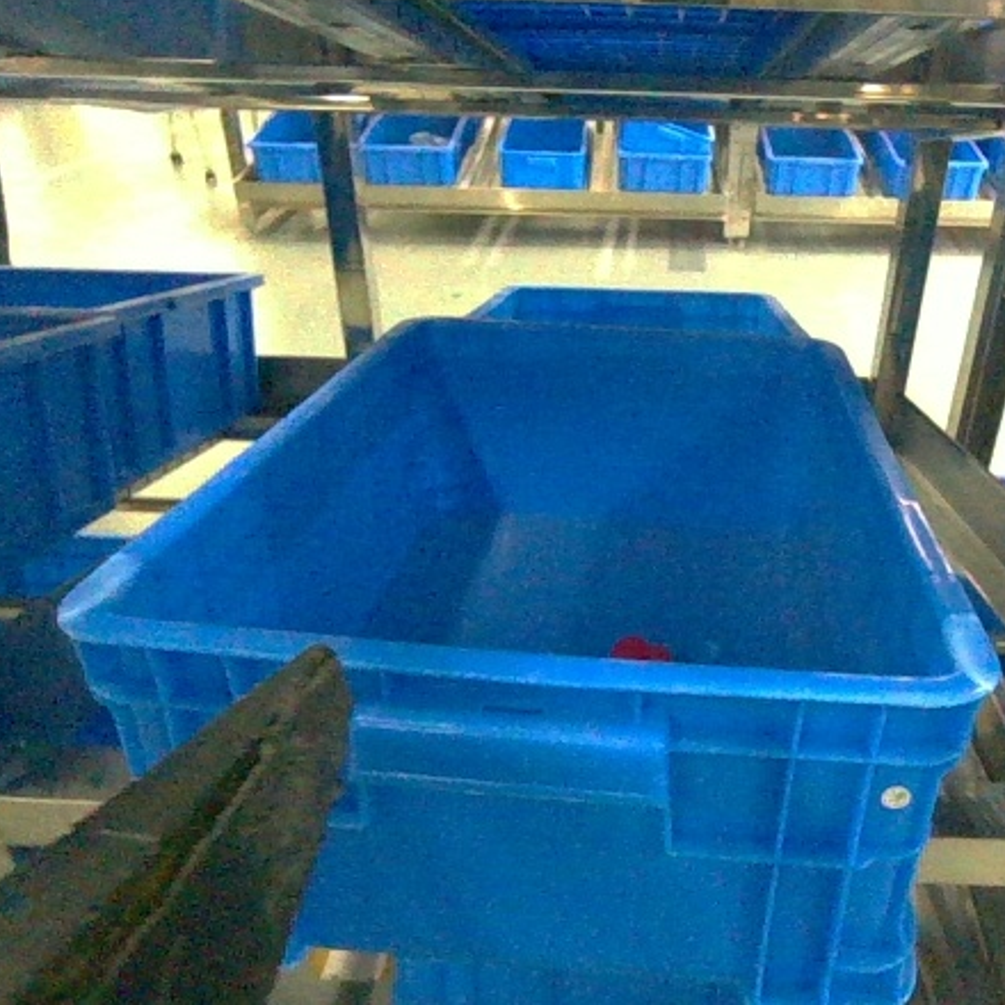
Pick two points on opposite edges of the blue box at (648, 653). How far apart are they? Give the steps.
Real size ≈ 31.7 cm
Opposite edges: (83, 584), (986, 695)
Size in pixels = sqrt((986 - 83)^2 + (695 - 584)^2) = 910 px
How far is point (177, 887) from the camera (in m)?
0.07
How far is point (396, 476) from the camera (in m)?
0.63
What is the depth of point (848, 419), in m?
0.55
